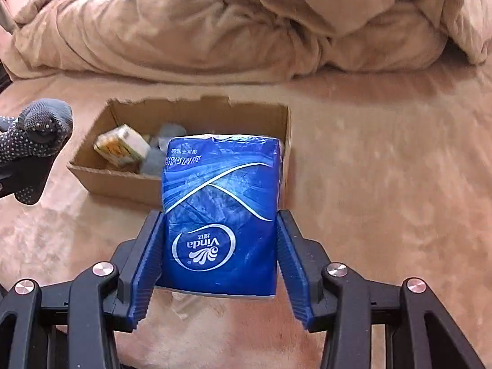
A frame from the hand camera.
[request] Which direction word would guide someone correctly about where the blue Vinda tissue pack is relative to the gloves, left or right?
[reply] right
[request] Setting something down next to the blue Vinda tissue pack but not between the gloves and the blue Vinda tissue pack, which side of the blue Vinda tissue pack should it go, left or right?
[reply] right
